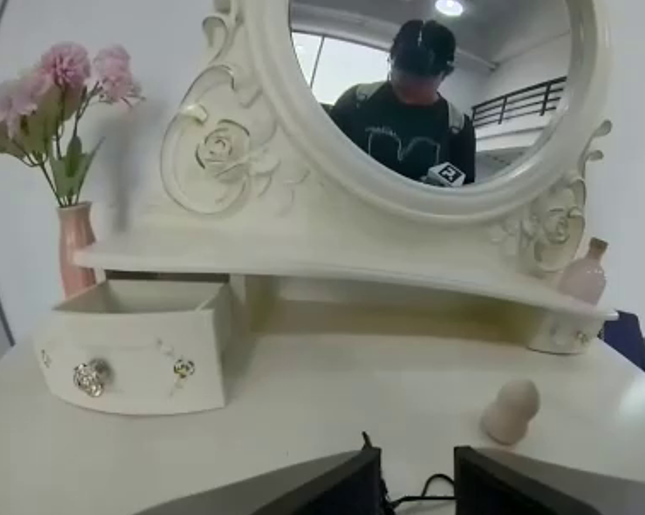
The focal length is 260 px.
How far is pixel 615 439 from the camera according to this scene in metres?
0.102

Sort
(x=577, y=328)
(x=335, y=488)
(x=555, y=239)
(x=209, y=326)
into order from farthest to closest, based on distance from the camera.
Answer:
1. (x=555, y=239)
2. (x=577, y=328)
3. (x=209, y=326)
4. (x=335, y=488)

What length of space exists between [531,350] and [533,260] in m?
0.166

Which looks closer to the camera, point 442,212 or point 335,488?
point 335,488

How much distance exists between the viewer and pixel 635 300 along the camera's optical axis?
15.41 inches

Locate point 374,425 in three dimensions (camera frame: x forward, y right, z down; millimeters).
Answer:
(167, 33, 128)

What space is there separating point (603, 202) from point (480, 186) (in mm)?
292

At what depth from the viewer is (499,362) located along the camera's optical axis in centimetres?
25.0

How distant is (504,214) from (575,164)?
172 millimetres

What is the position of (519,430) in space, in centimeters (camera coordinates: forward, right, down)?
(12.7, 14.7, 13.1)

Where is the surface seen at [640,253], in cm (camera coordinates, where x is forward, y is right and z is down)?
(34.6, 77.8, -8.1)

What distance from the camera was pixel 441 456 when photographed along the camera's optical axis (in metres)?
0.133

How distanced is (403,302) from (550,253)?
0.279m

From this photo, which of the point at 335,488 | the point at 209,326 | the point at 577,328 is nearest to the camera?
the point at 335,488

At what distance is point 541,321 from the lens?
266mm

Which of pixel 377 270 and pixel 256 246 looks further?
pixel 256 246

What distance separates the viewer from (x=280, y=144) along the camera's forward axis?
1.080 feet

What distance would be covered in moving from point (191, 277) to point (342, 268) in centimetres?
14.3

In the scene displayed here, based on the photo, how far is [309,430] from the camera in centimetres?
16.4

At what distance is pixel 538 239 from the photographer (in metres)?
0.337

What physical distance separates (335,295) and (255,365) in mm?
176

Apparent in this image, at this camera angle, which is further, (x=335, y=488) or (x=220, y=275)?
(x=220, y=275)

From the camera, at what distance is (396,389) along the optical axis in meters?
0.207
